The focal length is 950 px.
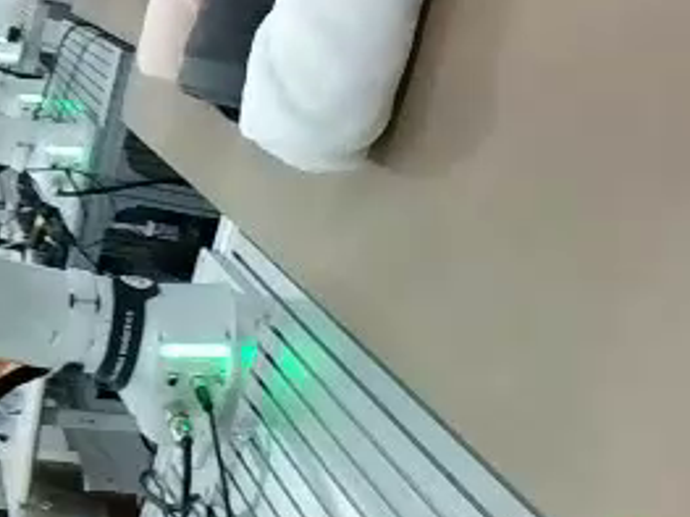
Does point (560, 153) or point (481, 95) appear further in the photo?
point (481, 95)

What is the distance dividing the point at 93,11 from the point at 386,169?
7.361 feet

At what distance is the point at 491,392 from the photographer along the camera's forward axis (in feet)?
1.408

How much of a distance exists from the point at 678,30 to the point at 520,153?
0.341ft

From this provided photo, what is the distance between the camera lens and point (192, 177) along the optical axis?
0.856 m

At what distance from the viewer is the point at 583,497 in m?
0.363

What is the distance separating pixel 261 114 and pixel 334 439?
0.406 meters

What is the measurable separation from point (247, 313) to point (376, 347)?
0.549 meters

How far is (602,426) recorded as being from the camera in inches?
14.29

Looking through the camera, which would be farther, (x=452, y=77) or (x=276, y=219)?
(x=276, y=219)

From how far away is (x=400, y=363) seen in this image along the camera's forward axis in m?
0.501

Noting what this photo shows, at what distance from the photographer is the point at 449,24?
510 millimetres

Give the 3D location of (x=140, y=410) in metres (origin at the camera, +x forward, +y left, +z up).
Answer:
(1.055, 0.232, -0.171)

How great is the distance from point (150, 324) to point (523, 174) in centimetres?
67.8

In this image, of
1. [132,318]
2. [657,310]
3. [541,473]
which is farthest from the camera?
[132,318]

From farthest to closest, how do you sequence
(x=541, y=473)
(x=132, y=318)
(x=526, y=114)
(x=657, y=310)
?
(x=132, y=318) → (x=526, y=114) → (x=541, y=473) → (x=657, y=310)

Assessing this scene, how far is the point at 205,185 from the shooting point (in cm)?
82.2

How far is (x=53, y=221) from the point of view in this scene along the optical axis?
2.191 meters

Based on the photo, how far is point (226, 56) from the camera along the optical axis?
64.7 centimetres

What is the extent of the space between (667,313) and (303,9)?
0.896 ft

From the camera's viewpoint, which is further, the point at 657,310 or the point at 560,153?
the point at 560,153

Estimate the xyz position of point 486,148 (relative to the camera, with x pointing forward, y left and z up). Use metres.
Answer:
(0.465, -0.069, 0.054)

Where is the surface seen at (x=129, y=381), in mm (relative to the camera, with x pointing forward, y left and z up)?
(1045, 241, -136)
